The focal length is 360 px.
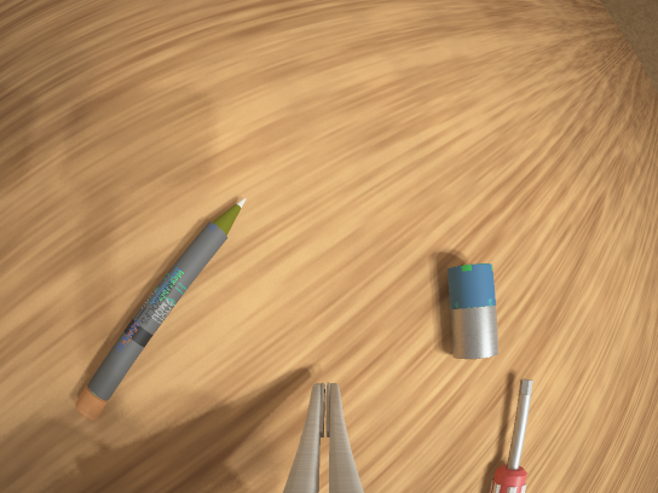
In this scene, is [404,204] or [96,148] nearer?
[96,148]

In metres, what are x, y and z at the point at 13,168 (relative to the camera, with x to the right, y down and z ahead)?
(-0.152, -0.038, 0.122)

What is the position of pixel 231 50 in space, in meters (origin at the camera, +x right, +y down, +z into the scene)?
(-0.055, -0.111, 0.176)

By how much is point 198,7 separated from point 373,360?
0.23 meters

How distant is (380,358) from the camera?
0.17 m

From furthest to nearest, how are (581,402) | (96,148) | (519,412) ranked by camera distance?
(581,402)
(519,412)
(96,148)

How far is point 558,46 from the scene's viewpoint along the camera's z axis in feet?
1.14

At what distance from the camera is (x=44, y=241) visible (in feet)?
0.41

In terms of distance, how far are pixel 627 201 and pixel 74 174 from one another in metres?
0.53

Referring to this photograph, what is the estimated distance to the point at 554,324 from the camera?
9.02 inches

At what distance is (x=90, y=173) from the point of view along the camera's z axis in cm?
13.8

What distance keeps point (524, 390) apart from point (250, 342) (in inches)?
6.63

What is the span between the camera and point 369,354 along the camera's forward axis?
0.559 ft

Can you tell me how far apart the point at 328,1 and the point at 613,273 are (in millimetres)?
361

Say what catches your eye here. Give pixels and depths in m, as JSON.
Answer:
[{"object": "battery", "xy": [473, 311], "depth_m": 0.172}, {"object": "marker", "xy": [154, 313], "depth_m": 0.129}, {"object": "screwdriver", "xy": [509, 475], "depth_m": 0.169}]

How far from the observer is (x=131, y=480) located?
0.385ft

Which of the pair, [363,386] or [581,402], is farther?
[581,402]

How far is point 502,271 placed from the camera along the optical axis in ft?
0.71
